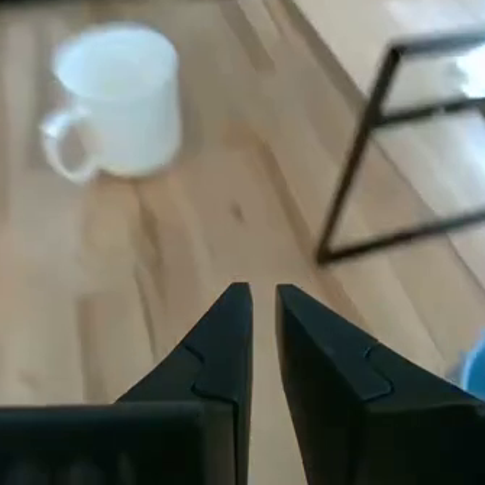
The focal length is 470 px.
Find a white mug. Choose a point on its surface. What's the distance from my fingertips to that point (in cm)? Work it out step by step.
Where the fingertips would meet: at (274, 300), depth ≈ 10.9 cm
White mug: at (113, 64), depth ≈ 37.1 cm
Forward = object depth - fingertip depth = 37.1 - 10.9 = 26.2 cm
Right of the fingertips ≈ -10.2 cm
Down from the fingertips ≈ -14.2 cm
Total distance = √(forward² + right² + down²) = √(26.2² + (-10.2)² + (-14.2)²) = 31.5 cm
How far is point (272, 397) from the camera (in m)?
0.28
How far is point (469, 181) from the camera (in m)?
0.39
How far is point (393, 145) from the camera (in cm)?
41.4
